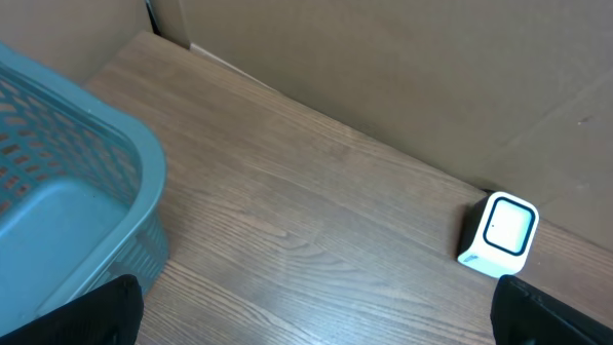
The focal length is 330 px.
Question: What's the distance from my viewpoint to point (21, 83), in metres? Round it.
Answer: 0.32

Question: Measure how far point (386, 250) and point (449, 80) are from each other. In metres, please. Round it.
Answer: 0.29

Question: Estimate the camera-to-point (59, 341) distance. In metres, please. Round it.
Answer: 0.07

